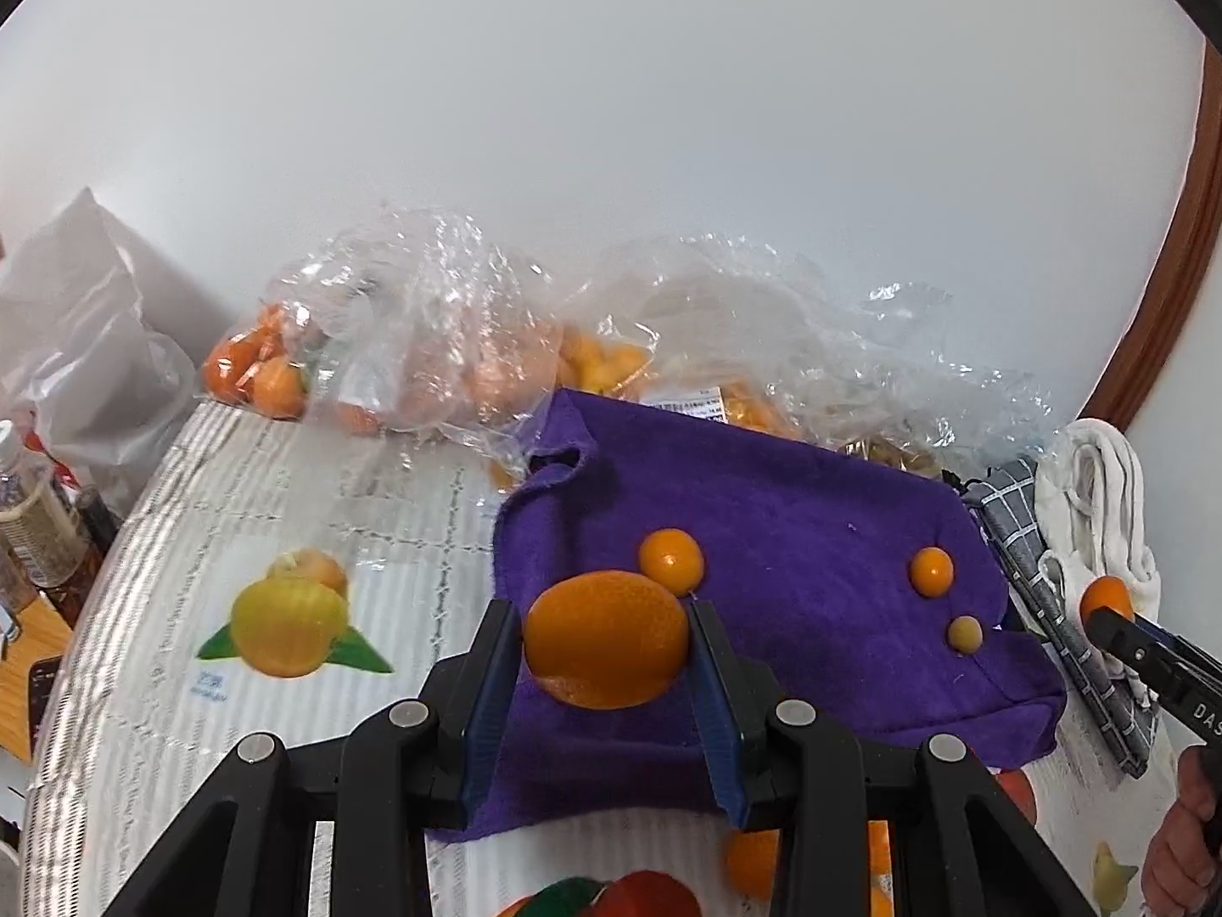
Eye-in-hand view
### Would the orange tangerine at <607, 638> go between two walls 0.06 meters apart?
Yes

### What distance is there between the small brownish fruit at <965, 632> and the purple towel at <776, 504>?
~15.7 centimeters

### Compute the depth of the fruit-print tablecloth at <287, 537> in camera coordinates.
~21.8 centimeters

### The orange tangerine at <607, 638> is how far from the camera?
~10.4 centimeters

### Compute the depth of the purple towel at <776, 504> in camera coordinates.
~33.1 centimeters

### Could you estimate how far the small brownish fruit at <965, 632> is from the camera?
~26.2 centimeters

